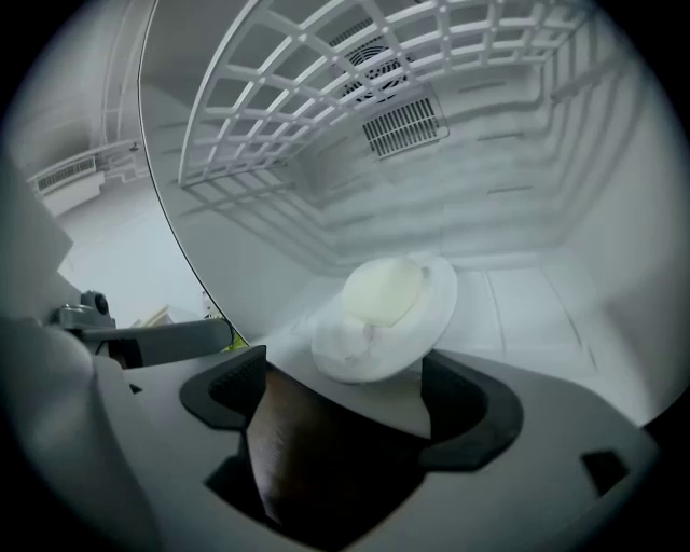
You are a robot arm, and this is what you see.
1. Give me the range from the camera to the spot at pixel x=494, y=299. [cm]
11.5 cm
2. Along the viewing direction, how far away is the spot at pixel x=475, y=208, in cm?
15.5 cm
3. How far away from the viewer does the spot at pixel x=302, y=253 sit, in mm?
253 mm
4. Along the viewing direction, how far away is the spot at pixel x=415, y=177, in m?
0.176 m
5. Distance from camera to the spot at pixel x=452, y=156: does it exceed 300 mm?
no
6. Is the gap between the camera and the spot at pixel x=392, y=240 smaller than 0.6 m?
yes
